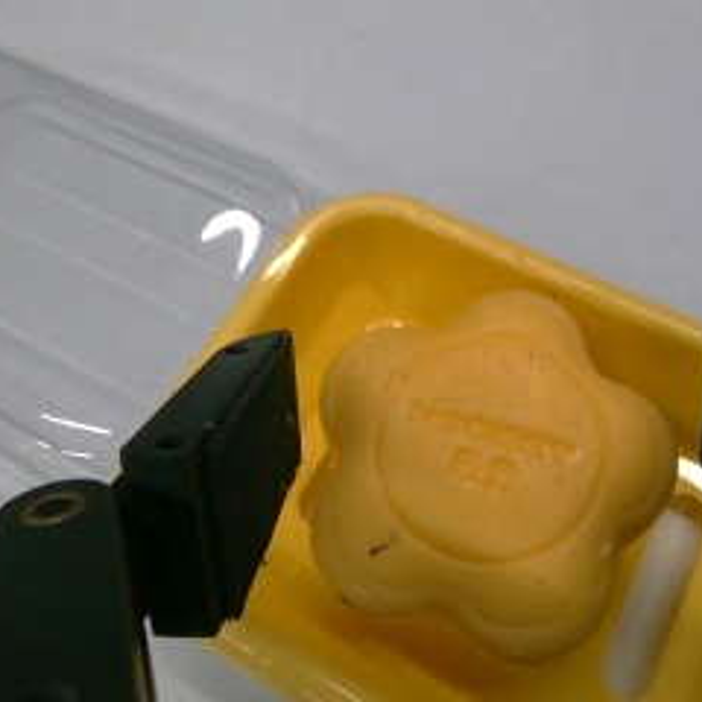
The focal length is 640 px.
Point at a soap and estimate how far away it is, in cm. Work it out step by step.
Location: (495, 481)
Opposite edges: (324, 412), (653, 517)
Size in the image = √((653 - 324)² + (517 - 412)²) = 345 px
Physical size ≈ 5.8 cm
Distance from the camera = focal length · physical size / size in the image = 640 · 5.8 / 345 = 10.8 cm
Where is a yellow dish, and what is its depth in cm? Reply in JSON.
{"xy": [381, 264], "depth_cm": 14.4}
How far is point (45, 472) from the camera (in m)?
0.150
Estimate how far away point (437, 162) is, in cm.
18.5
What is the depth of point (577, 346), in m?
0.114
